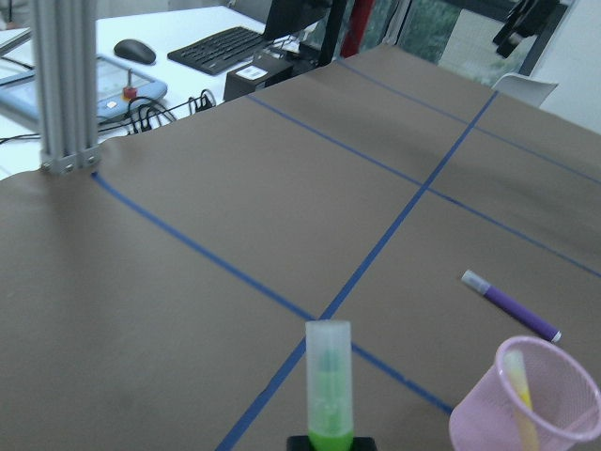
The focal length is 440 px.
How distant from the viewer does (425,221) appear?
64.9cm

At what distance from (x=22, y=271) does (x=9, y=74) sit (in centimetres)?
58.5

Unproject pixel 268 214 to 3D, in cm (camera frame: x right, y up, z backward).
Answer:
(-4.3, 1.7, -57.1)

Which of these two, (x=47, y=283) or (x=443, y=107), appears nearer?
(x=47, y=283)

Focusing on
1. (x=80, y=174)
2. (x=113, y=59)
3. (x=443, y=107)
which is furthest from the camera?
(x=443, y=107)

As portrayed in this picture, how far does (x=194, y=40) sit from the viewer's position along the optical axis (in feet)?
3.991

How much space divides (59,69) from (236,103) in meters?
0.348

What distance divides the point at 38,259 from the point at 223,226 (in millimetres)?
197

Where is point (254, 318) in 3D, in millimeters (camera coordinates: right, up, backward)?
(-46, -93, -440)

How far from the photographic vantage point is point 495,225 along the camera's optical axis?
27.17 inches

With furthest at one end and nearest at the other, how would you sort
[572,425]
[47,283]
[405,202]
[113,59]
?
[113,59]
[405,202]
[47,283]
[572,425]

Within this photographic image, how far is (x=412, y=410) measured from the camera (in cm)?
40.4

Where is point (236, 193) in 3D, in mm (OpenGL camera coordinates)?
(-87, 46, -590)

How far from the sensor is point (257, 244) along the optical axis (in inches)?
20.61

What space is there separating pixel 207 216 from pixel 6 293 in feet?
0.730

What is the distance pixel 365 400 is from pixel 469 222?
380 mm

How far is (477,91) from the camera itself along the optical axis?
1.177 metres

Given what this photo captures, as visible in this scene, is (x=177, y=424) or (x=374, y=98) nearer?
(x=177, y=424)

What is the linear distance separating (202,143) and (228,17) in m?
0.976

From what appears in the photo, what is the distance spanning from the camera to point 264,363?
1.329 feet

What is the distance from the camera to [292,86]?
907mm

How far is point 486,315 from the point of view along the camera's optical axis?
0.527m

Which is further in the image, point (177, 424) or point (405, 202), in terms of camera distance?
point (405, 202)
